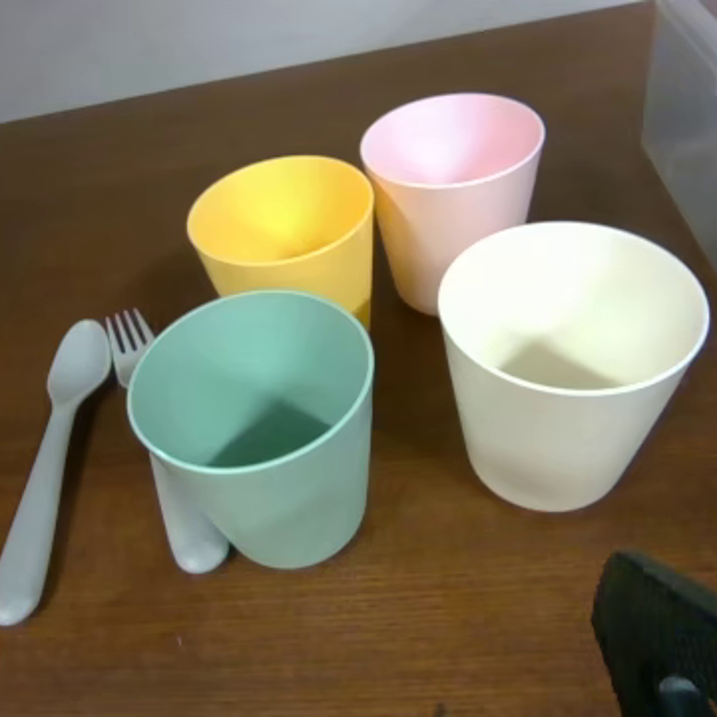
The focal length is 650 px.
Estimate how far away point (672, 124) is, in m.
0.33
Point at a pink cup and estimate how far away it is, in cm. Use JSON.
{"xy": [449, 150], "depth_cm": 31.0}
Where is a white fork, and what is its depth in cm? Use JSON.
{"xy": [198, 544], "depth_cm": 25.2}
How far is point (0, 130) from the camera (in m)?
0.59
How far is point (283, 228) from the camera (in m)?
0.30
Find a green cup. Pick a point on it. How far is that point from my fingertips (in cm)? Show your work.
Where the fingertips would meet: at (288, 589), depth ~ 9.5 cm
Green cup: at (249, 387), depth ~ 25.1 cm
Forward = object depth - fingertip depth = 25.1 - 9.5 = 15.6 cm
Right of the fingertips ~ -1.7 cm
Down from the fingertips ~ -2.3 cm
Total distance = sqrt(forward**2 + right**2 + down**2) = sqrt(15.6**2 + (-1.7)**2 + (-2.3)**2) = 15.9 cm
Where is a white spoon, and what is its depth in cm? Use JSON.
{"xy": [82, 359], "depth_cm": 33.3}
